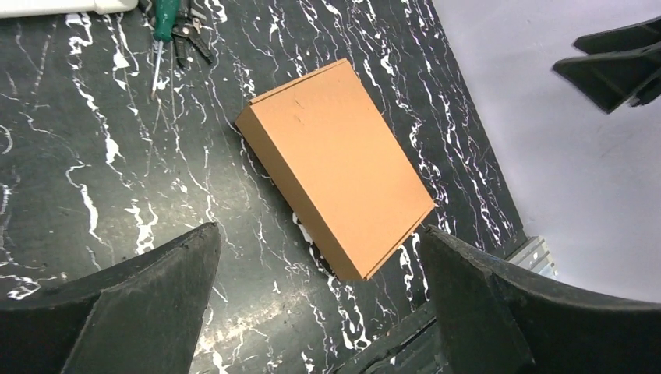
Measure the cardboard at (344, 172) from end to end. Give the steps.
Real span: about 26.0 cm
Edges: (287, 84), (394, 250)
Apparent span = sqrt((394 - 287)^2 + (250 - 84)^2) = 197 px
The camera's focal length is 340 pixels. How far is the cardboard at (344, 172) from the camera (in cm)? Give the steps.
Depth = focal length * real span / apparent span = 340 * 26.0 / 197 = 44.9 cm
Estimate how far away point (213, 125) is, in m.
0.429
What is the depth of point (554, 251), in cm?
76.1
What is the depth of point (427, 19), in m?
0.748
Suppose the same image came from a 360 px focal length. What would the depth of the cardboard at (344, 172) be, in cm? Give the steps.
Depth = focal length * real span / apparent span = 360 * 26.0 / 197 = 47.5 cm
